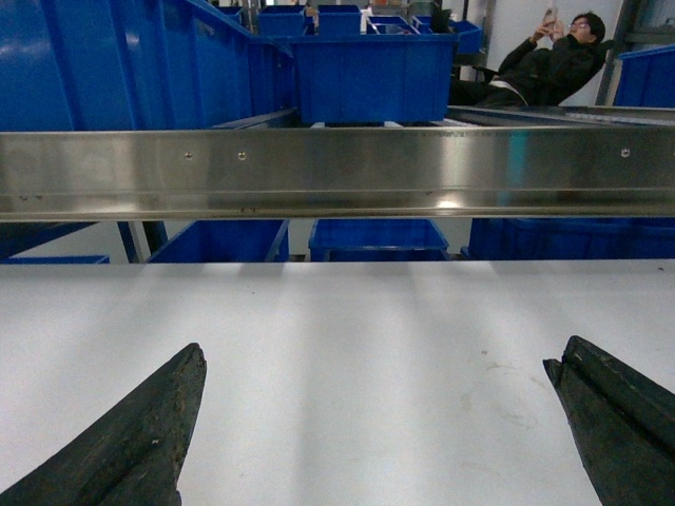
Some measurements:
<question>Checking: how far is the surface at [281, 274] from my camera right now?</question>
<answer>Around 54.0 cm</answer>
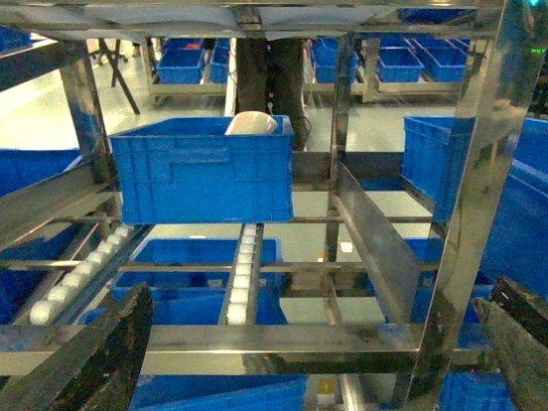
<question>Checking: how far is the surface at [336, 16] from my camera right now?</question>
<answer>Around 63.3 cm</answer>
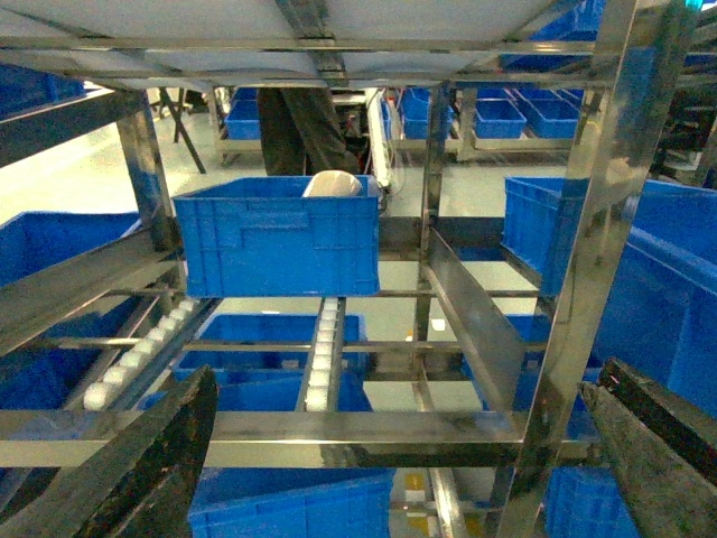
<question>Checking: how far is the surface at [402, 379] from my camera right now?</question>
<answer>Around 131.6 cm</answer>
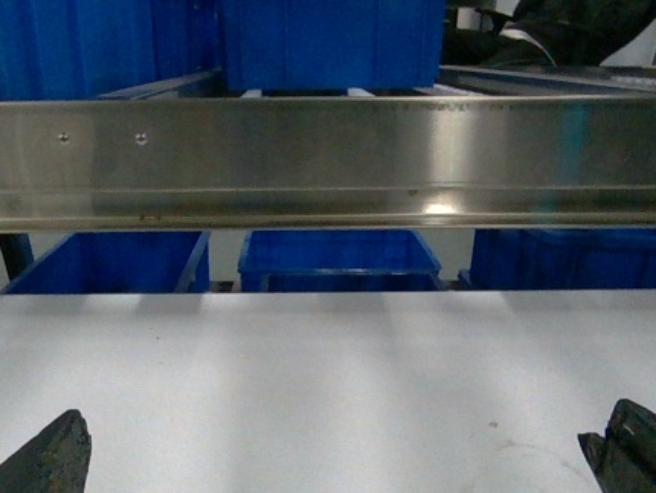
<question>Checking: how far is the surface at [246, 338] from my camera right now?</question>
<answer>Around 49.3 cm</answer>
